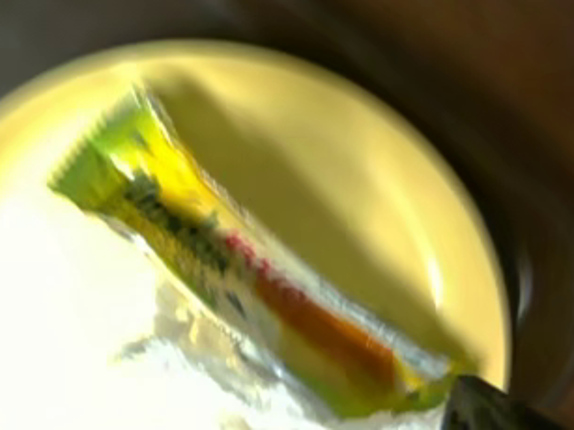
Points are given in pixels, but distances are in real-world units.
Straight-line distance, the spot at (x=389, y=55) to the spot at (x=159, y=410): 13.6 cm.
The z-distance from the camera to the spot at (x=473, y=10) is 19.6 cm.
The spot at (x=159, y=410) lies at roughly 20.2 cm from the camera.
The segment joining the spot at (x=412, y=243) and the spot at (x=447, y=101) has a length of 4.5 cm.
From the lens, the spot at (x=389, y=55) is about 19.4 cm away.
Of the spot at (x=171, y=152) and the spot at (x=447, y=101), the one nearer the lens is the spot at (x=171, y=152).
